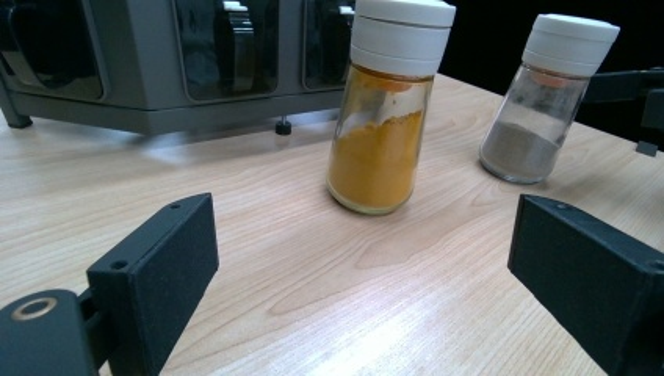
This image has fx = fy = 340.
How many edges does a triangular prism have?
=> A triangular prism has nine edges.
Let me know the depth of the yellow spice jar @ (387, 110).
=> roughly 22.5 cm
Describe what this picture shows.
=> A gripper's two dark jaws are open over a light wooden surface, with a jar of yellow powder and a jar of greyish powder standing beyond them near a grey unit.
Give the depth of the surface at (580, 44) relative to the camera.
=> roughly 26.9 cm
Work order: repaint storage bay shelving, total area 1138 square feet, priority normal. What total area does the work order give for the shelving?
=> 1138 square feet
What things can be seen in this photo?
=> Two glass jars with white lids, a grey unit with dark panels, a wooden surface and black gripper jaws are in view.
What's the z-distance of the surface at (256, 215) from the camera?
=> roughly 25.3 cm
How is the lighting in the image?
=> The scene is fairly bright, with light reflecting off the surface near the bottom of the picture.
